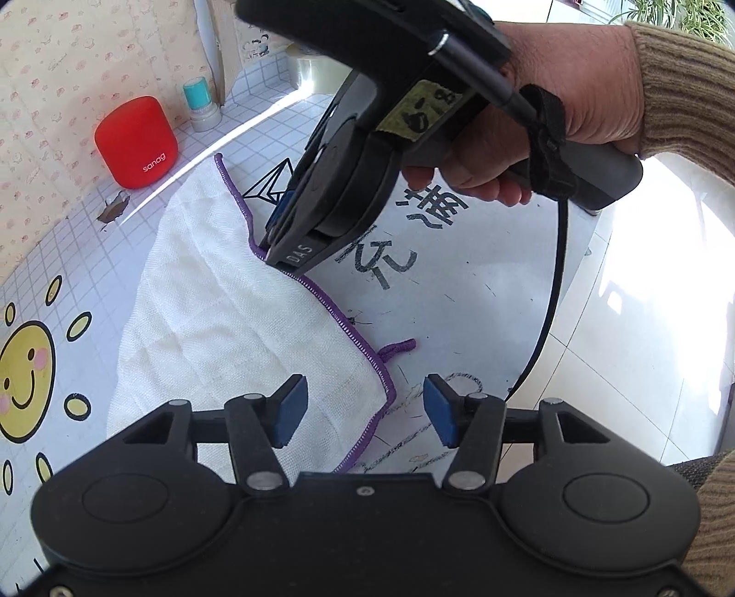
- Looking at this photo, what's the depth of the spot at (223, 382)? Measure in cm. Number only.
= 19.6
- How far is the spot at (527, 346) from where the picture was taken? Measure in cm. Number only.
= 21.1
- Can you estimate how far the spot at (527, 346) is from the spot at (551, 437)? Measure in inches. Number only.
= 6.1
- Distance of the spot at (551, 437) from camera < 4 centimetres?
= No
